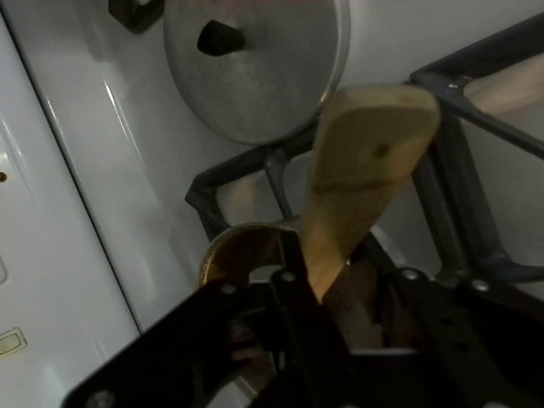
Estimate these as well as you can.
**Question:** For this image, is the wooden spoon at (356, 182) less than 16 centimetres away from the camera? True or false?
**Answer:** True

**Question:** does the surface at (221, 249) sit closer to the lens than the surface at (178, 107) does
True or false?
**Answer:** True

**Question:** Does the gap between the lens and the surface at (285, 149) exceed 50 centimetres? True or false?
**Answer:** False

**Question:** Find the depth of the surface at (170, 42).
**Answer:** Looks like 33.3 centimetres.

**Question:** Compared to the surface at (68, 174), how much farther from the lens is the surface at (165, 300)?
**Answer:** The surface at (165, 300) is 6.9 centimetres farther back.

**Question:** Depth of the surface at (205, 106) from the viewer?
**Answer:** Approximately 33.5 centimetres.

